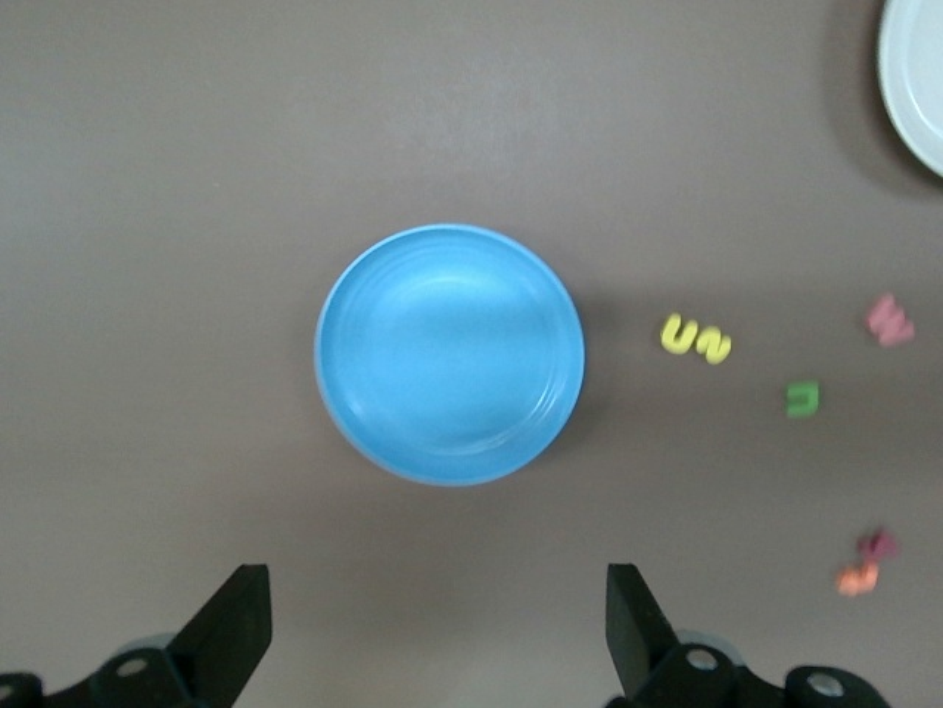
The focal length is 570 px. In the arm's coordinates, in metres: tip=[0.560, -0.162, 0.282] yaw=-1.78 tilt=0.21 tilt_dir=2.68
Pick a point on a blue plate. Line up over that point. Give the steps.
Blue plate: pixel (450, 335)
Where the gripper would land: (481, 336)
Error right in the picture ≈ -0.024 m
Error up in the picture ≈ 0.001 m
Picture right, in the arm's axes = (cos(yaw), sin(yaw)) = (cos(-1.78), sin(-1.78)) = (-0.208, -0.978)
Picture up, in the arm's axes = (-sin(yaw), cos(yaw)) = (0.978, -0.208)
Move = error right × picture right + error up × picture up = -0.024 × (-0.208, -0.978) + 0.001 × (0.978, -0.208) = (0.006, 0.023) m
Target = tip + move = (0.560, -0.162) + (0.006, 0.023) = (0.566, -0.139) m
Length of the move = √(0.006² + 0.023²) = 0.024 m
Lined up to begin with (within 0.02 m)? 0.024 ≥ 0.02, so no
